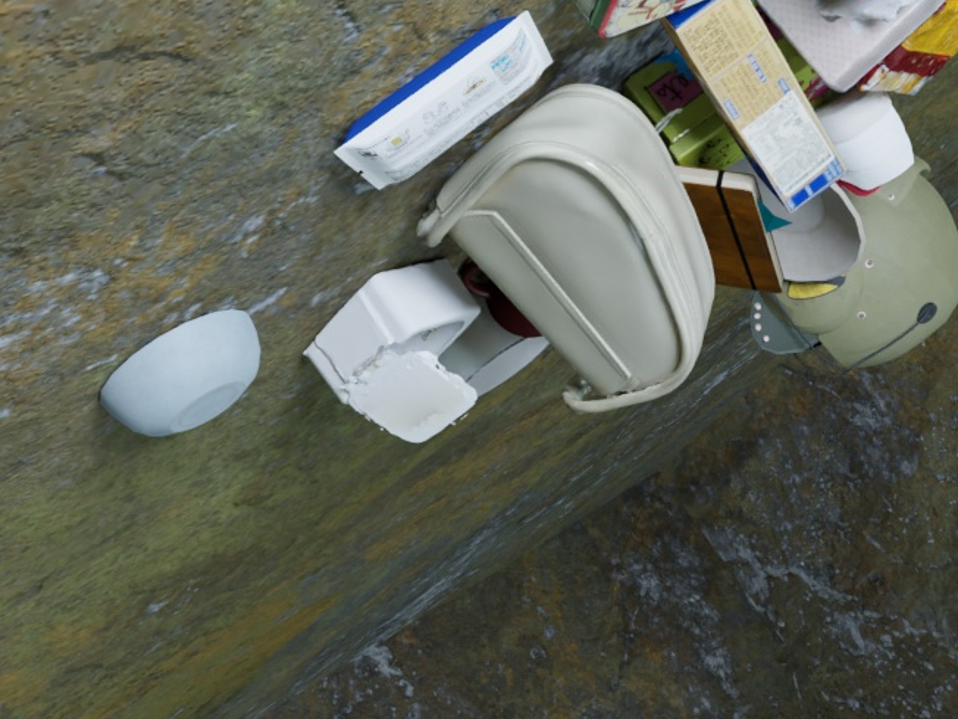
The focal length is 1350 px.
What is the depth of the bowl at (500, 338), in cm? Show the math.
Edge pixels: (450, 372), (517, 309)
Actual span ≈ 8.3 cm
Span in the image = sqrt((517 - 450)^2 + (372 - 309)^2) = 92 px
Distance = focal length * actual span / span in the image = 1350 * 8.3 / 92 = 121.8 cm
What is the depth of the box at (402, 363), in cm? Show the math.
Edge pixels: (335, 395), (457, 274)
Actual span ≈ 13.1 cm
Span in the image = sqrt((457 - 335)^2 + (395 - 274)^2) = 172 px
Distance = focal length * actual span / span in the image = 1350 * 13.1 / 172 = 102.8 cm
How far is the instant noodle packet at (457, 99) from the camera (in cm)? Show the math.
Edge pixels: (353, 169), (539, 32)
Actual span ≈ 13.7 cm
Span in the image = sqrt((539 - 353)^2 + (169 - 32)^2) = 231 px
Distance = focal length * actual span / span in the image = 1350 * 13.7 / 231 = 80.1 cm
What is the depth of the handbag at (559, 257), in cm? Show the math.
Edge pixels: (486, 142), (691, 372)
Actual span ≈ 21.7 cm
Span in the image = sqrt((691 - 486)^2 + (372 - 142)^2) = 308 px
Distance = focal length * actual span / span in the image = 1350 * 21.7 / 308 = 95.1 cm
